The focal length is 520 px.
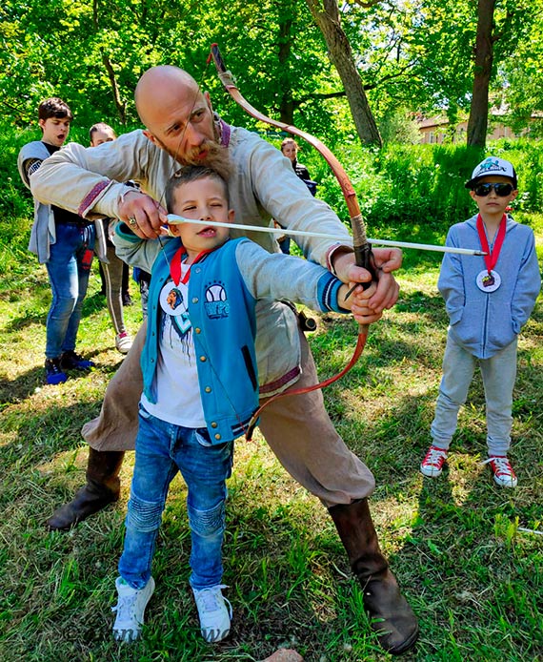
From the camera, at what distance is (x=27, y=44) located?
485 inches

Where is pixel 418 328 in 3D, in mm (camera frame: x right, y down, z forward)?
(1468, -24, 5176)

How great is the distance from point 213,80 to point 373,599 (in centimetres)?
1524

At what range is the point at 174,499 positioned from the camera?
2828mm

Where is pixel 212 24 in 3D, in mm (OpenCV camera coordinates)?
(-1868, -9766, 16547)

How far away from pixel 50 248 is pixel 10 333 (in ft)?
4.72

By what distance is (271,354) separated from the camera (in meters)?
1.95

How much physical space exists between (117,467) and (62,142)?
2851 millimetres

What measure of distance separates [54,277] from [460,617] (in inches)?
142

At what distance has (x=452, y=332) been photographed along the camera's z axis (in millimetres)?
3064

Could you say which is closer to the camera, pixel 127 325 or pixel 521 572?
pixel 521 572

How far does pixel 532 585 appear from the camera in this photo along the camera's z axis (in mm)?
2318

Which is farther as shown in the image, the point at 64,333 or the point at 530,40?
the point at 530,40

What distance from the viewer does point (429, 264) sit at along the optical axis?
7539mm

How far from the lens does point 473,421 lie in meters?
3.58

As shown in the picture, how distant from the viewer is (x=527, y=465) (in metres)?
3.13

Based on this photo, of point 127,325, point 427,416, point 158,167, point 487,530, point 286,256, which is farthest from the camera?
point 127,325

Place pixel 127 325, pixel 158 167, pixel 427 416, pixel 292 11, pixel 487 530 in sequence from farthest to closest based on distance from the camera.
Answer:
pixel 292 11, pixel 127 325, pixel 427 416, pixel 487 530, pixel 158 167

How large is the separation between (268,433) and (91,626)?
104cm

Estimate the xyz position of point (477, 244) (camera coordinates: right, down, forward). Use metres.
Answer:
(1.16, -0.49, 2.93)

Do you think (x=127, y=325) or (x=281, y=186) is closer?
(x=281, y=186)

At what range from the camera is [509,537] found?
252 cm

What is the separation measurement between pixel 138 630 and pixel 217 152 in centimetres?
185
